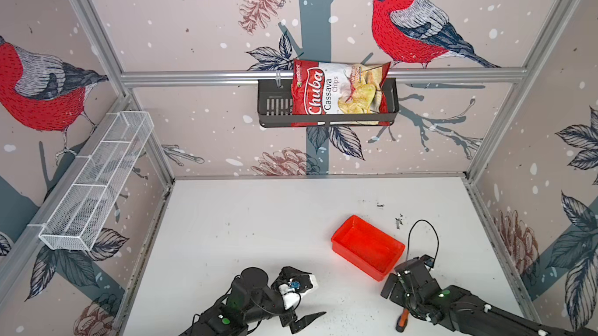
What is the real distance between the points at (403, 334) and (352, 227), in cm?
36.3
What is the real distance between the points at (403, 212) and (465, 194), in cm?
26.1
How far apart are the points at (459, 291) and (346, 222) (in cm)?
44.0
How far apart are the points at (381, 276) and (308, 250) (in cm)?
24.1
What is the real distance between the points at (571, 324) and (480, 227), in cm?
36.3
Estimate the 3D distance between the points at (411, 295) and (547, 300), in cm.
47.1
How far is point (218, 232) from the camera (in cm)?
107.9
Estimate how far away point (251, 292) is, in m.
0.61
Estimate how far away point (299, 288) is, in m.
0.65
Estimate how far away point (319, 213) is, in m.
1.12
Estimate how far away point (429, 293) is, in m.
0.69
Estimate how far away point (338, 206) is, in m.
1.13
